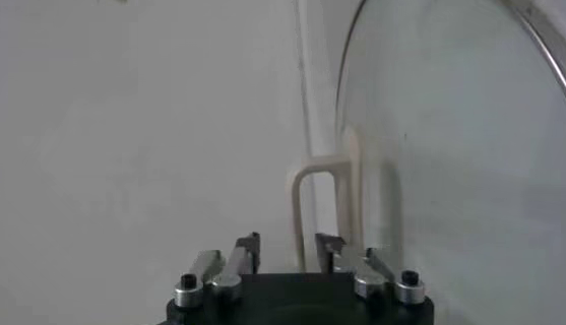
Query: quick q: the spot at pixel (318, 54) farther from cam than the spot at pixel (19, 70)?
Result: no
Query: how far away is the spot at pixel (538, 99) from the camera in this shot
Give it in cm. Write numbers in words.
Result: ten centimetres
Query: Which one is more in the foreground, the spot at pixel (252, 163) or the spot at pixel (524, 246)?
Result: the spot at pixel (524, 246)
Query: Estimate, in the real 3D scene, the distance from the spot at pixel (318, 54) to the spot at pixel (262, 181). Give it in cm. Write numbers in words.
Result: twenty-four centimetres
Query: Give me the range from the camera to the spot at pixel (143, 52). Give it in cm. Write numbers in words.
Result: fifty-three centimetres
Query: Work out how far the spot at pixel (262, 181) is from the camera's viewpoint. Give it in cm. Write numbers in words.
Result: fifty-eight centimetres
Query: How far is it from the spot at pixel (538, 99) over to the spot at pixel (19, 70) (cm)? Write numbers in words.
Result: sixty-five centimetres
